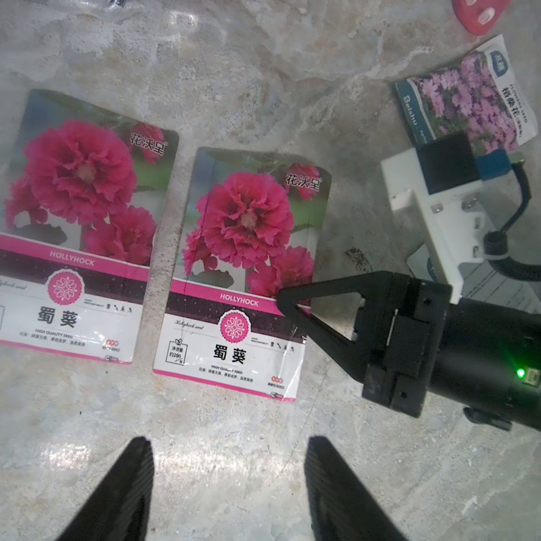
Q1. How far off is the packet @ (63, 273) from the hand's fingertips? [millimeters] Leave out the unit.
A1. 182

